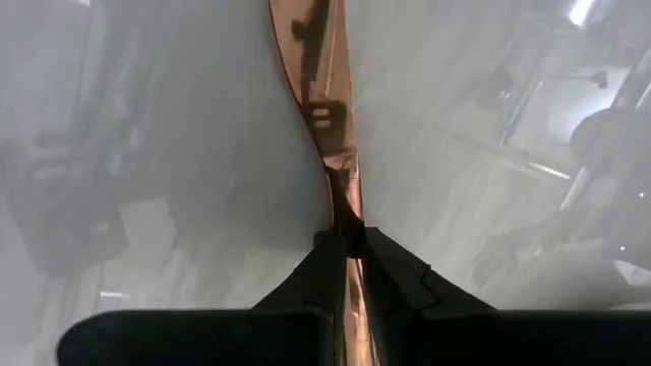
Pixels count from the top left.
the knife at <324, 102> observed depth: 92 mm
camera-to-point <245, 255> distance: 101 mm
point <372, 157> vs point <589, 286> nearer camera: point <372, 157>
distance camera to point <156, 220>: 89 mm
